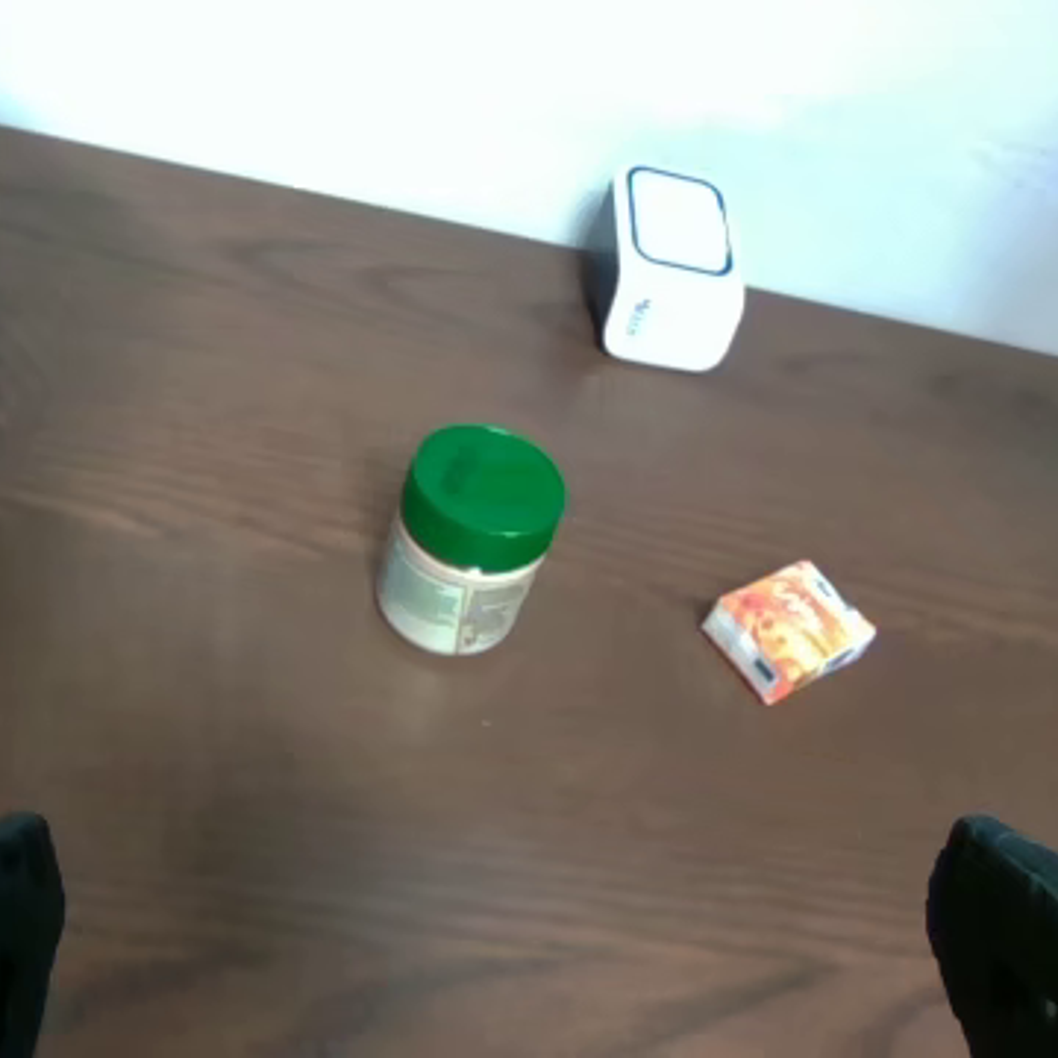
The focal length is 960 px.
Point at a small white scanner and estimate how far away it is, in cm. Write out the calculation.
Location: (662, 239)
Endpoints: (650, 362), (682, 173)
Apparent size = sqrt((682 - 650)^2 + (362 - 173)^2) = 192 px
Physical size ≈ 12.9 cm
Distance = focal length * physical size / apparent size = 960 * 12.9 / 192 = 64.5 cm
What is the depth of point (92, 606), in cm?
39.3
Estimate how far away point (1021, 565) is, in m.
0.59
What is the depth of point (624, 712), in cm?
43.3
